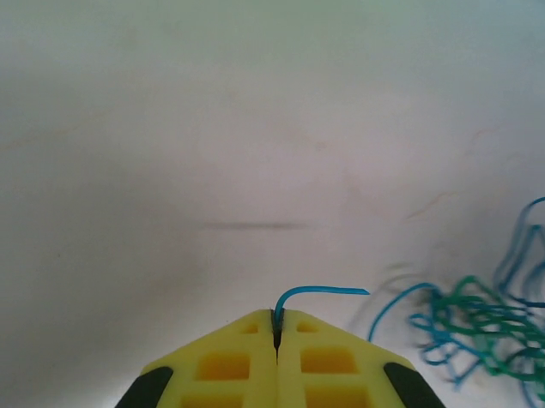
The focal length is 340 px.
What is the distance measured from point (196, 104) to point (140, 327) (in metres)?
0.08

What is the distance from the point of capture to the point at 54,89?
0.10 m

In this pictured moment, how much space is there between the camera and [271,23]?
0.14 metres

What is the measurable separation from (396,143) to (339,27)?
0.06m

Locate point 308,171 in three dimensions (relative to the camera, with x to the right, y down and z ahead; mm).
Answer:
(16, -14, 147)

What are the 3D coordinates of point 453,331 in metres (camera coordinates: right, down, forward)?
(0.101, 0.071, 0.186)

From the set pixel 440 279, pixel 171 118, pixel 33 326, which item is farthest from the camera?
pixel 440 279

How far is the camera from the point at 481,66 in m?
0.22

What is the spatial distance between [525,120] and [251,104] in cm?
21.7

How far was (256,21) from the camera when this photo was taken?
0.455ft

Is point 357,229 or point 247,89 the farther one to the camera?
point 357,229

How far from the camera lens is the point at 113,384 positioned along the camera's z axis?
4.22 inches

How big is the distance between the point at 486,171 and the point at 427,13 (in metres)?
0.10

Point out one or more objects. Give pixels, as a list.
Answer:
- blue cable (320, 290)

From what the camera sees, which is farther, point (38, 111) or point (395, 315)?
point (395, 315)

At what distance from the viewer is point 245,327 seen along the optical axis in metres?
0.08

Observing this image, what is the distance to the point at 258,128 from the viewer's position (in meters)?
0.14

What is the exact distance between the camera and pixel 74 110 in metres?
0.11
